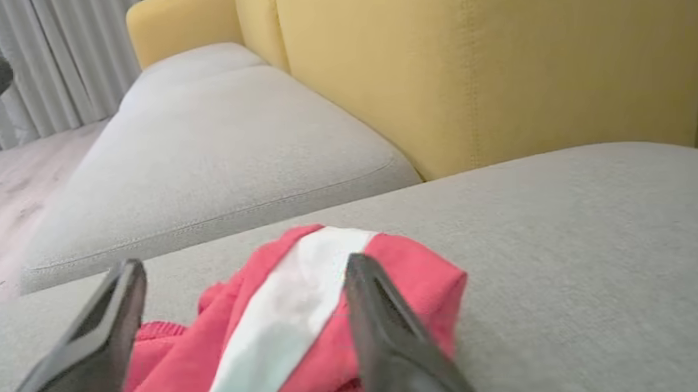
Let me know the depth of the spot at pixel (649, 229). Answer in mm. 360
Judging from the image, how far is the spot at pixel (649, 229) from the spot at pixel (539, 62) in mm? 282
The spot at pixel (582, 376) — depth in mm? 249
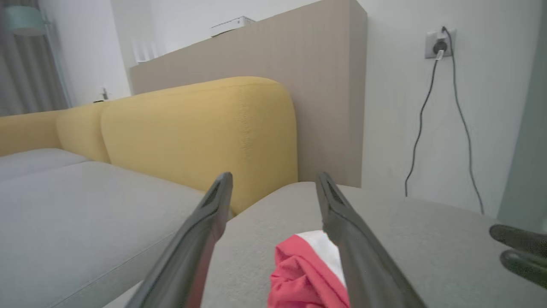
Let me know the depth of the spot at pixel (93, 58). Answer in mm. 1665
Judging from the image, how far is the spot at pixel (39, 152) from the spot at pixel (124, 202) in mm? 1625
The spot at pixel (461, 165) — depth in mm? 795
